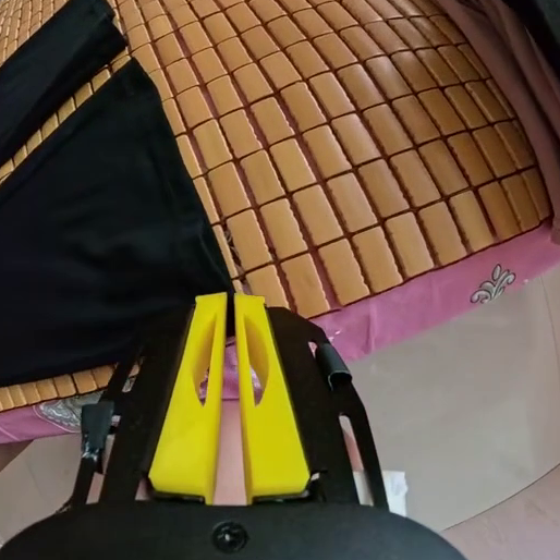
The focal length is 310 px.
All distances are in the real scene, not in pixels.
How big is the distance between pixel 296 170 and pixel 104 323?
16.7 cm

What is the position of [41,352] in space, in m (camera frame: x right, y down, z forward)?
(-0.190, 0.058, 0.192)

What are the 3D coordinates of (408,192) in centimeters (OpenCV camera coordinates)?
(8.1, -5.4, 18.2)

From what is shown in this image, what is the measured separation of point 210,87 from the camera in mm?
202

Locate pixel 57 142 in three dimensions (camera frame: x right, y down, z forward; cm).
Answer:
(-19.0, -12.7, 20.7)

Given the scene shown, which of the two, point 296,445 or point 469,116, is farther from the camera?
point 469,116

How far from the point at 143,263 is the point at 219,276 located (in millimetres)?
55

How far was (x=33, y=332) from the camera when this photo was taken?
0.19 m

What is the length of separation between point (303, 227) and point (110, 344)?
15.4 centimetres

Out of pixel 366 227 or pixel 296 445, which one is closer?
pixel 296 445

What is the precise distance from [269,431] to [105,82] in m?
0.30

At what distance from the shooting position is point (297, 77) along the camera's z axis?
0.19 metres

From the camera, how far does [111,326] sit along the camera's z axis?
0.19 meters

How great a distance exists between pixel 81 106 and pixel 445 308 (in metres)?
0.34

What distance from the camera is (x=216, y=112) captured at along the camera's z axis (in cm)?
20.0

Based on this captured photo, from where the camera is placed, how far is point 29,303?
19.5 cm

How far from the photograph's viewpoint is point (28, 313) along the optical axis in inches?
7.65

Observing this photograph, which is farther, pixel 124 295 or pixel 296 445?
pixel 124 295

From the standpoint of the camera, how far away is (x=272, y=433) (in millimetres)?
67

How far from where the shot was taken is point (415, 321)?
0.670 ft

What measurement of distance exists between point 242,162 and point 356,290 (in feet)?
0.36
